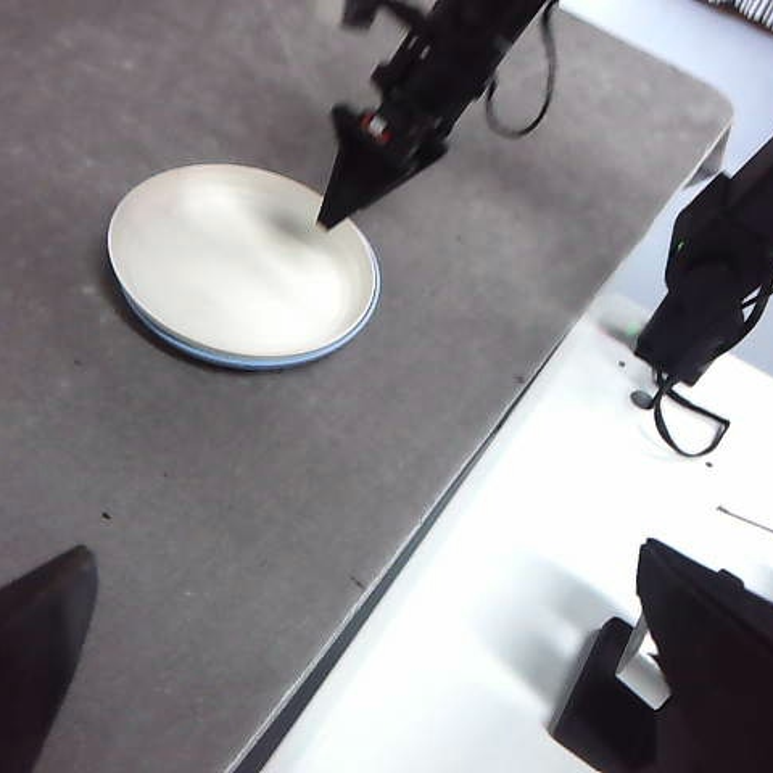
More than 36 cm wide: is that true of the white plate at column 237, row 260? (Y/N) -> N
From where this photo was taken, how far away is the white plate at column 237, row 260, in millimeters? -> about 590 mm
